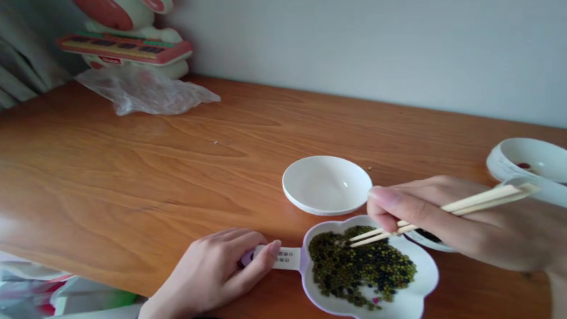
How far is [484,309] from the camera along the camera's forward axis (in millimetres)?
214

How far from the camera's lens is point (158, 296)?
0.649ft

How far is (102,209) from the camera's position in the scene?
12.06 inches

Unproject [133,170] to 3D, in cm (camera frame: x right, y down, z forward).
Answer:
(-24.6, 2.5, 36.8)

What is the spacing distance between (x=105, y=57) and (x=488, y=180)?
80.3cm

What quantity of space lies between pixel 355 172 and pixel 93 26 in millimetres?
717

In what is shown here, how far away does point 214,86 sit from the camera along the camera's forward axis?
58.8 centimetres

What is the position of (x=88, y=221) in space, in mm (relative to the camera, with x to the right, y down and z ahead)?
(-262, 111, 291)

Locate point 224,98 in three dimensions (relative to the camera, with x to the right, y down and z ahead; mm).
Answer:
(-138, -188, 553)

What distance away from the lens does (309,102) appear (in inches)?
21.54

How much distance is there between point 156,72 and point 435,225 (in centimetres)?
60.2

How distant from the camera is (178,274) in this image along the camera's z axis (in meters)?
0.21

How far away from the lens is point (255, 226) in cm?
29.5

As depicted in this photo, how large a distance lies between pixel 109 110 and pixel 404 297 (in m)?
0.68

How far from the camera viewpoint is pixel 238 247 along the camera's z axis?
0.704 ft

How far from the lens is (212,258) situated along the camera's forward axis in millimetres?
203

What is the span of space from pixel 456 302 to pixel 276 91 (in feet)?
1.95
